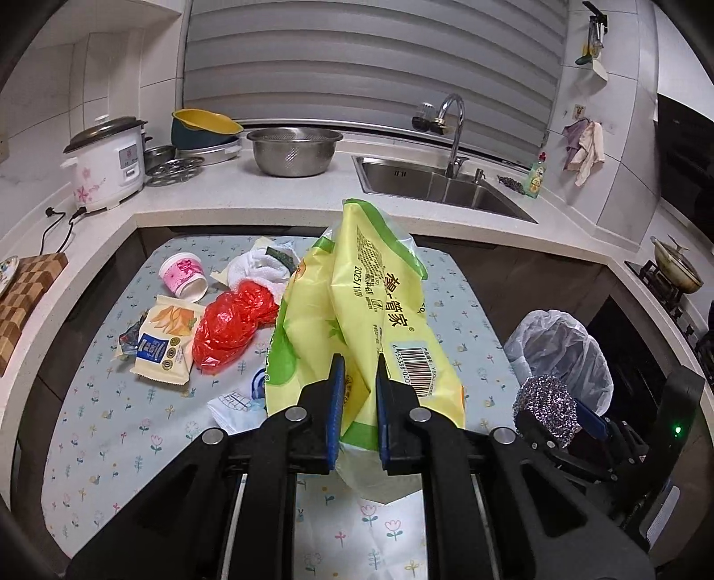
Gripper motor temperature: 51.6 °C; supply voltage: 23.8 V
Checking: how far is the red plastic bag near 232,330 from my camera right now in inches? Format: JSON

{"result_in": 11.9}

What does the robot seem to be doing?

It seems to be clearing rubbish off a kitchen table.

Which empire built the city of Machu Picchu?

The Inca Empire

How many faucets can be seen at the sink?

There is one faucet.

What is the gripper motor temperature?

The gripper motor temperature is 51.6 °C.

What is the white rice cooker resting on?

The white countertop

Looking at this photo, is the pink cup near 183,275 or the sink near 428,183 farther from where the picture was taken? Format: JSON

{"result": "sink"}

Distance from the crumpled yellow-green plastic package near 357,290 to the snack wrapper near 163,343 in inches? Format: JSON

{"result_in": 12.3}

